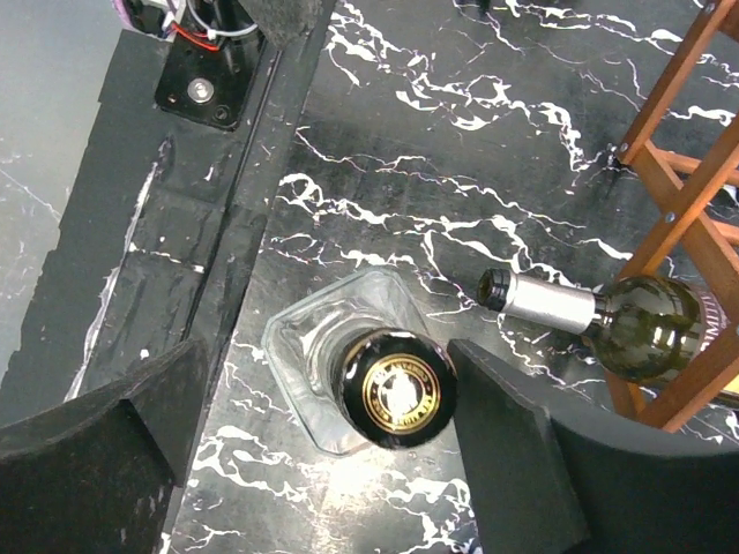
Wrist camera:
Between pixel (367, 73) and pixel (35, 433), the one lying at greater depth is pixel (367, 73).
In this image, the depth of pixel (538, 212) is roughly 42.7 centimeters.
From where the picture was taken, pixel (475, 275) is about 41.5 centimeters away.
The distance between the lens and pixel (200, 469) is 37.3 centimeters.
